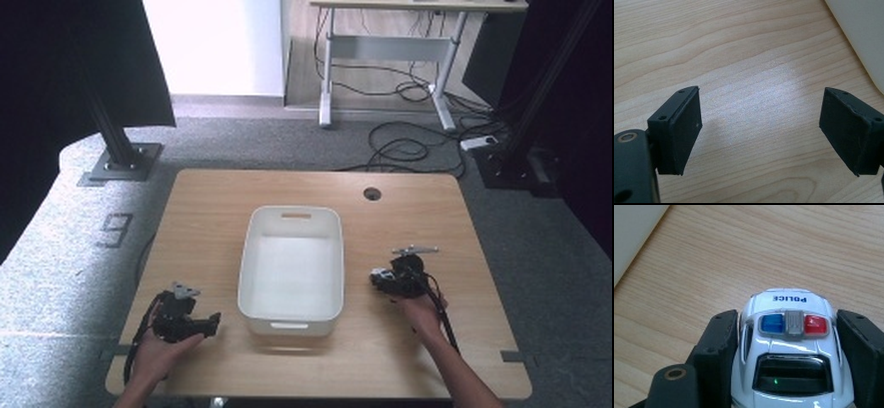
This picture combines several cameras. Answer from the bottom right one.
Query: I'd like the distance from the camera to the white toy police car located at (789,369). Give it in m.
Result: 0.071 m
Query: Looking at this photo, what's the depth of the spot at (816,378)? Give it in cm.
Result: 6.9 cm
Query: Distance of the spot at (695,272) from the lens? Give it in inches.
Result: 5.8 in
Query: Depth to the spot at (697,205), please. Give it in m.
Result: 0.171 m
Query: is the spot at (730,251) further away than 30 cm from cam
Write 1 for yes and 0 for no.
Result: 0
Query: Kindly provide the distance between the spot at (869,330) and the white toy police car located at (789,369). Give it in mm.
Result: 28 mm
